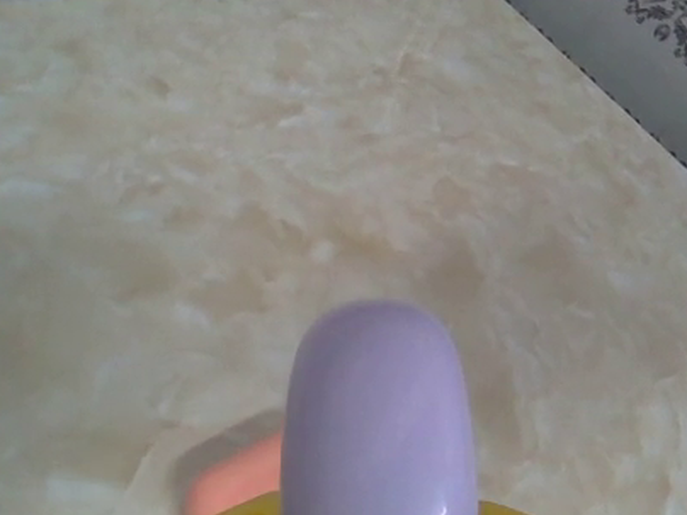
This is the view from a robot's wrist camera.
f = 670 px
Operator: please estimate depth for the spot at pixel (278,405)
Reply in plain English.
Robot: Approximately 280mm.
Operator: Please report the distance between the lens and the spot at pixel (334,373). Reply in plain English.
Robot: Its depth is about 67mm.
Operator: Quick one: the spot at pixel (652,2) or the spot at pixel (638,393), which is farther out from the camera? Reply in plain English.
Robot: The spot at pixel (652,2) is more distant.
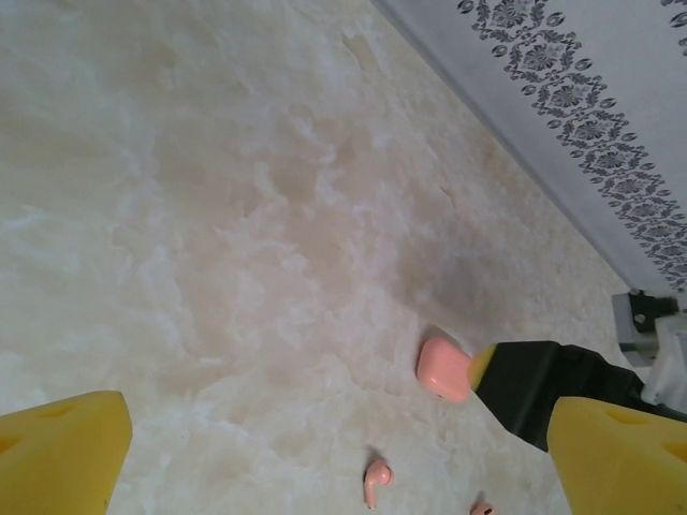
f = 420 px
Operator: please estimate depth for the spot at pixel (594,308)
Reply in plain English.
Robot: Approximately 591mm.
Operator: Please report the distance between the lens and the spot at pixel (298,359). Reply in plain English.
Robot: Its depth is about 283mm.
Operator: Quick one: the spot at pixel (171,482) or the spot at pixel (291,82), which is farther out from the camera? Reply in plain English.
Robot: The spot at pixel (291,82) is more distant.
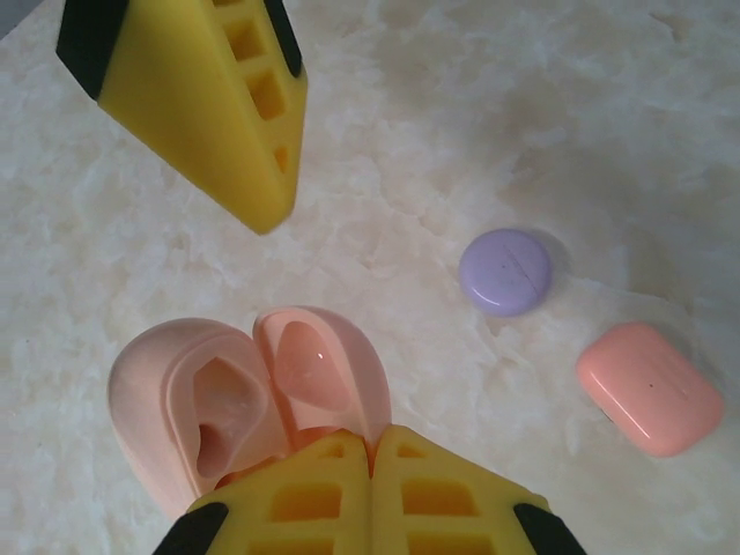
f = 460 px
Operator: please estimate depth for the spot at pixel (485,271)
Reply in plain English.
Robot: Approximately 246mm.
Operator: Please report the distance between the lens and the spot at pixel (215,400). Reply in plain English.
Robot: Its depth is about 77mm.
Operator: Quick one: the spot at pixel (330,357) or the spot at pixel (612,19), which is farther out from the camera? Reply in plain English.
Robot: The spot at pixel (612,19) is more distant.
